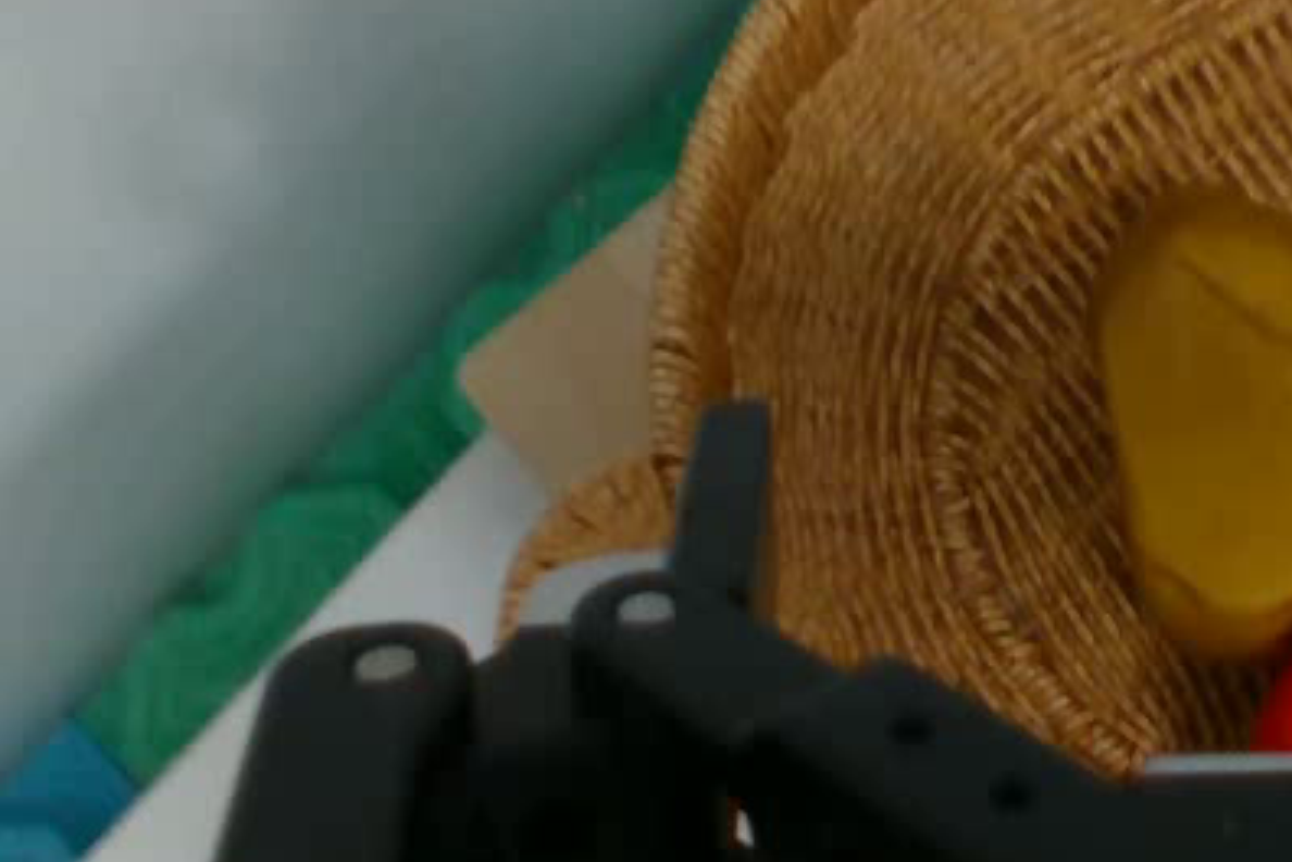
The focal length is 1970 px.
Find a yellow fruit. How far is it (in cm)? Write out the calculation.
Position in the image: (1221, 321)
Opposite edges: (1199, 198), (1273, 643)
Size in pixels = sqrt((1273 - 1199)^2 + (643 - 198)^2) = 451 px
Real size: about 8.7 cm
Depth = focal length * real size / size in pixels = 1970 * 8.7 / 451 = 38.0 cm
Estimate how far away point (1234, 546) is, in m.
0.357
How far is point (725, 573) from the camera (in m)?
0.144
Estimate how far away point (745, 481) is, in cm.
16.0
